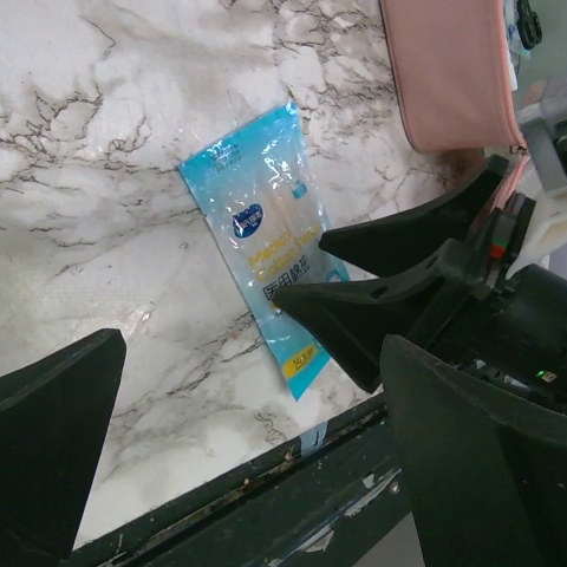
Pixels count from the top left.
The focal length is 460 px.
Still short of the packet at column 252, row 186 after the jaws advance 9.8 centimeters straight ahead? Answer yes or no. yes
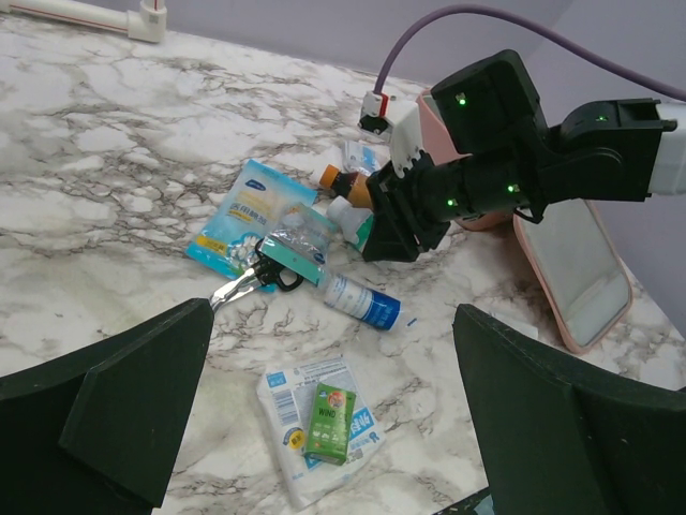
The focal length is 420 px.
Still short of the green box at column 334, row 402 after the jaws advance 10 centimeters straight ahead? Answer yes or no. no
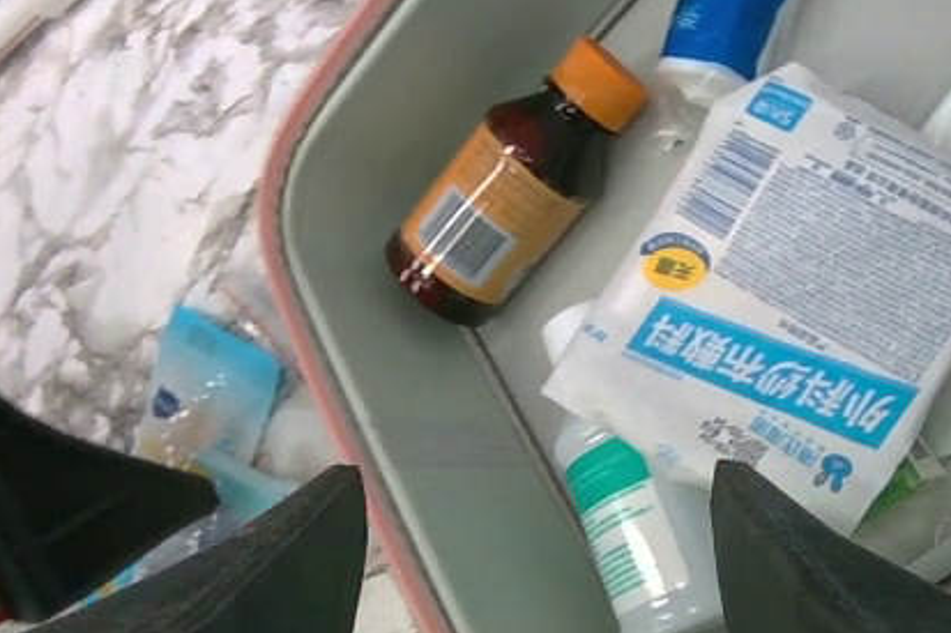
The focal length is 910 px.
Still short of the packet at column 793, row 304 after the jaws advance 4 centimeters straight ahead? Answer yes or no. yes
